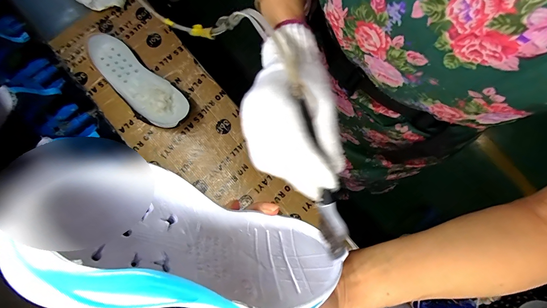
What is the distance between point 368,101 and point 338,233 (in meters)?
0.188

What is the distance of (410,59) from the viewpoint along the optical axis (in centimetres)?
22.8

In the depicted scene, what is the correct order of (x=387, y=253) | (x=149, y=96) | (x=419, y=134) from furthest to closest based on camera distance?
(x=149, y=96) → (x=419, y=134) → (x=387, y=253)

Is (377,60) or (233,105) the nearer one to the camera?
(377,60)

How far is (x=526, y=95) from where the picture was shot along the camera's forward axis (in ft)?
0.629

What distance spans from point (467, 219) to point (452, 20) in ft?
0.652

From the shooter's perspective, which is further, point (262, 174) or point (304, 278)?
point (262, 174)

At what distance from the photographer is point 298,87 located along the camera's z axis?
0.240m

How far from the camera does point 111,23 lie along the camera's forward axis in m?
0.626

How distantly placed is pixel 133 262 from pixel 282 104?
0.148 metres

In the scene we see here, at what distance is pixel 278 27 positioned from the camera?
0.284 metres

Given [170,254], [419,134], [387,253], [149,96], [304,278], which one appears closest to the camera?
[170,254]

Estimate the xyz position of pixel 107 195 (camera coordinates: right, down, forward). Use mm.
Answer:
(-98, 25, 170)

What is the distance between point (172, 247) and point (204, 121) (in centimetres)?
47.1

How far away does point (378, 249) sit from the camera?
0.930 feet

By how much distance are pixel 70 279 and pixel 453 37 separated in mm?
250

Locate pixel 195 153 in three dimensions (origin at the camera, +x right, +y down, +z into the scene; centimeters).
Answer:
(-16.6, 0.0, 61.4)

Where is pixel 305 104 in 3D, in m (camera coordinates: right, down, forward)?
(0.027, -0.042, 0.244)

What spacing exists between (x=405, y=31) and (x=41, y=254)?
9.98 inches

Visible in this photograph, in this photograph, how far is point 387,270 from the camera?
267mm

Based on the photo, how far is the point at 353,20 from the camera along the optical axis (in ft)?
0.825

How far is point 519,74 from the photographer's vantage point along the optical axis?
0.181m

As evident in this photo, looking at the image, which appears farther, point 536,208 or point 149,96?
point 149,96
